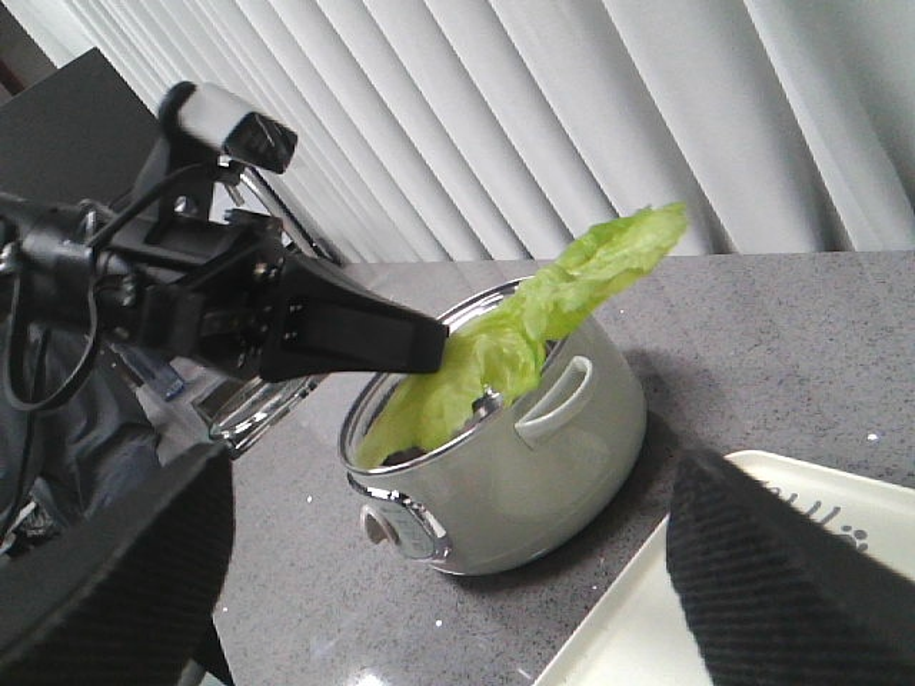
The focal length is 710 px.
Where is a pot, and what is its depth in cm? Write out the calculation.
Pixel: (483, 503)
Edges: (359, 494), (645, 417)
Span in the image = sqrt((645 - 359)^2 + (494 - 417)^2) = 296 px
Physical span ≈ 22.7 cm
Distance = focal length * physical span / span in the image = 710 * 22.7 / 296 = 54.4 cm
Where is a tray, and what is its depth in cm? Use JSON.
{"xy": [634, 642], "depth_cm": 44.1}
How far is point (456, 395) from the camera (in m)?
0.362
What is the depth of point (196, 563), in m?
0.103
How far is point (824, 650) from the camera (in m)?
0.077
